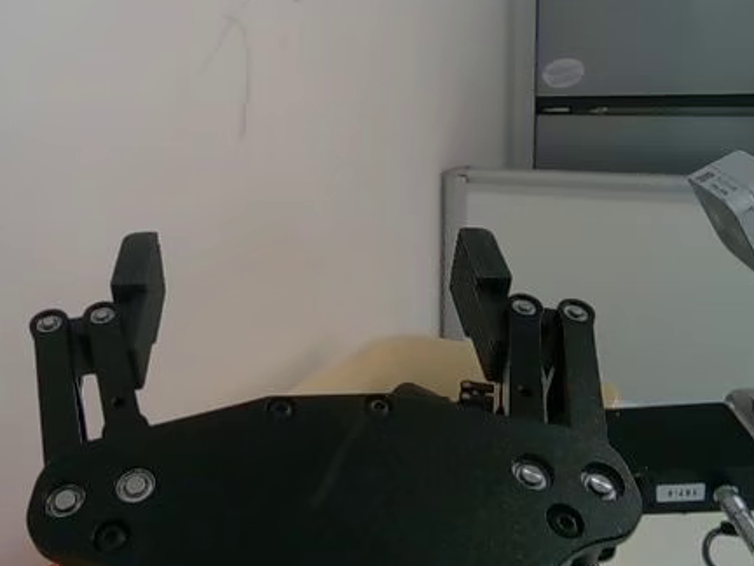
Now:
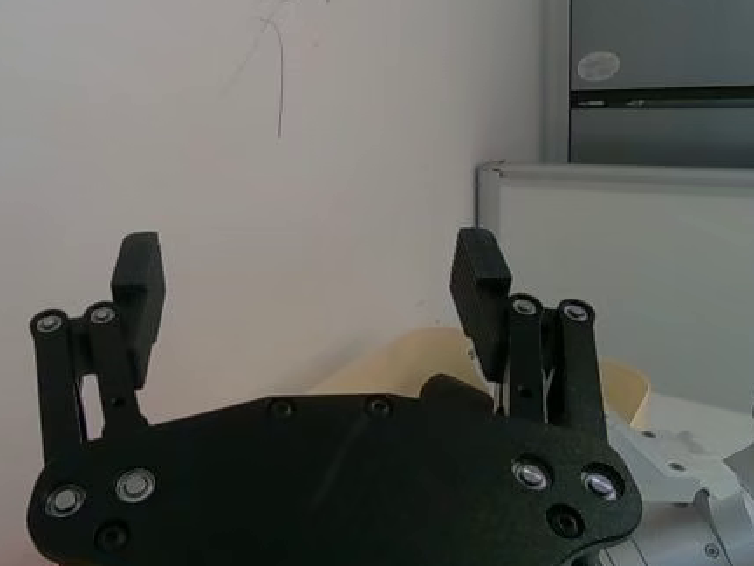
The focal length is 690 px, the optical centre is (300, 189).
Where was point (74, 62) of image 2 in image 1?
[26, 54]
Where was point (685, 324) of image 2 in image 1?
[650, 329]
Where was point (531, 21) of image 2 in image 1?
[497, 27]
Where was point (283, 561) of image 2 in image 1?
on the gripper
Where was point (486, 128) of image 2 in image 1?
[453, 133]
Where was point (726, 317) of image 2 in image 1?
[691, 322]
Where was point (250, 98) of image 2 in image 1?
[215, 98]
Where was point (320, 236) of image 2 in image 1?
[286, 242]
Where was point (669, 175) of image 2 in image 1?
[635, 181]
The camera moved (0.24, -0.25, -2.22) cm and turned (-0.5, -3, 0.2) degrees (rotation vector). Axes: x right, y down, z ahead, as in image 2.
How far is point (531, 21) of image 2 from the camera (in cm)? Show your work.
Match in image 1: (497, 27)
Lens distortion: small
With the camera's turn undone = (497, 27) rotated by (0.5, 3, -0.2) degrees = (537, 17)
Shift in x = 537 − 531 = 6 px, too small to triangulate
Depth by eye ≈ 121.3 cm
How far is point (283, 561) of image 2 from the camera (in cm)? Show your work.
Match in image 1: it moves with the camera, so can't triangulate
Depth by eye ≈ 10.3 cm
